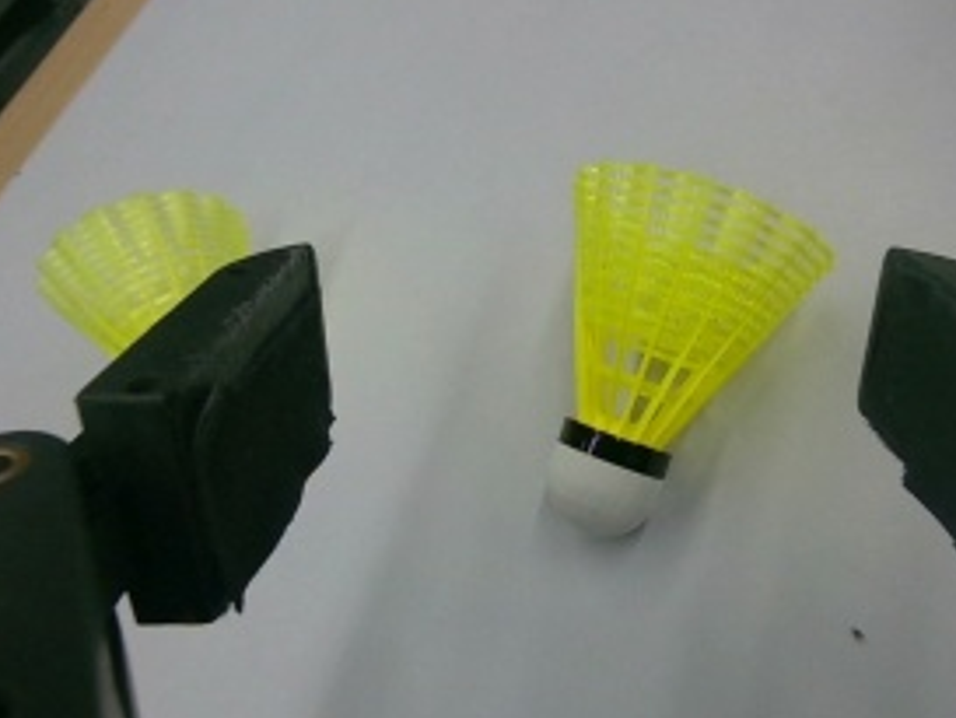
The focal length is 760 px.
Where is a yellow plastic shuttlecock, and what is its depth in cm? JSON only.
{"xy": [152, 243], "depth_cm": 21.9}
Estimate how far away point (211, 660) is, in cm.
20.2
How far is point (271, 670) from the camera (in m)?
0.195
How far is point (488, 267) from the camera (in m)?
0.240
